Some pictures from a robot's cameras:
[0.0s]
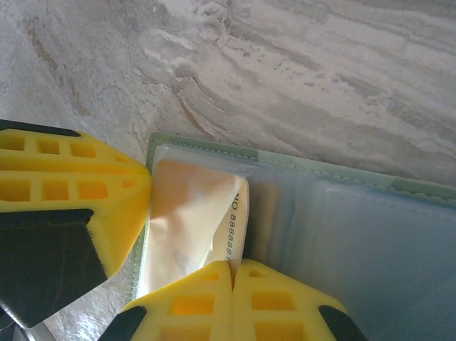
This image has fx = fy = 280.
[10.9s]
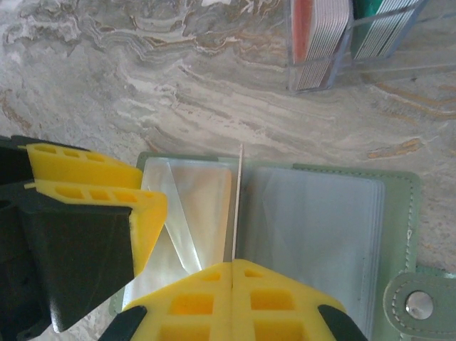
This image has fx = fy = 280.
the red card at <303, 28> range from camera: 0.123 meters
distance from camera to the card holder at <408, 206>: 0.128 meters
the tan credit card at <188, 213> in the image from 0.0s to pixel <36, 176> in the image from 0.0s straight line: 0.053 meters
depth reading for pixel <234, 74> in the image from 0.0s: 0.106 meters
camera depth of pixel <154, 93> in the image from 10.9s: 0.192 meters
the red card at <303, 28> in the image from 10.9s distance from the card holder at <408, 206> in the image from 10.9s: 0.095 meters
